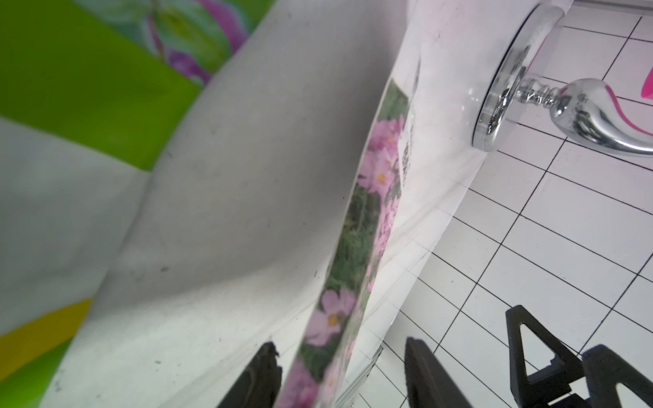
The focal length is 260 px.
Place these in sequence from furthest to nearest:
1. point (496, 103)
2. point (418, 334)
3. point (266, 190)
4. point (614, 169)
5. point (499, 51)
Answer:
point (418, 334) > point (614, 169) > point (496, 103) > point (499, 51) > point (266, 190)

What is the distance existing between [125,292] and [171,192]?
29 millimetres

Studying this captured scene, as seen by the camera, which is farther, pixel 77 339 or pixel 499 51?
pixel 499 51

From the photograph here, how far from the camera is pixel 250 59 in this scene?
64 mm

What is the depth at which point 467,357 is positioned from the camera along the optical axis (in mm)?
524

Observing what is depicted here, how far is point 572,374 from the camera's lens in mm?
207

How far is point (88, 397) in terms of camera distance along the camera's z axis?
7.9cm

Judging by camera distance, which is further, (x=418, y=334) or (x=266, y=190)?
(x=418, y=334)

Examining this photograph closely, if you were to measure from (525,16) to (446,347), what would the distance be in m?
0.540

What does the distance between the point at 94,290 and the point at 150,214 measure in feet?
0.070

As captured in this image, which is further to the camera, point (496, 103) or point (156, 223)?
point (496, 103)

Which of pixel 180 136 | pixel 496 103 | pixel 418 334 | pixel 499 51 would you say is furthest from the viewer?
pixel 418 334

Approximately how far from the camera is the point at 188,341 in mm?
101

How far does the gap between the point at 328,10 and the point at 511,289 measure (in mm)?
571

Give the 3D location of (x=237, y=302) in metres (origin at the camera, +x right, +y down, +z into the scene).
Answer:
(-0.037, 0.039, 0.113)

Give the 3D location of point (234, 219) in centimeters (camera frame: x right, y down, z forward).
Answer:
(-3.0, 0.5, 8.9)

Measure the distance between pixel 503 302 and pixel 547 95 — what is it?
372 mm

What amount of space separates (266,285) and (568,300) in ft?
1.782

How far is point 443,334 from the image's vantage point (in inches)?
21.68

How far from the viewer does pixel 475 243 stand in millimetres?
516

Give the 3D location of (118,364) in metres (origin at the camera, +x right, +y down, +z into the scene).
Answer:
(-0.062, 0.044, 0.080)

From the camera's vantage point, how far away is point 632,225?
396mm

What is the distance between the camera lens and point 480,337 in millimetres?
514
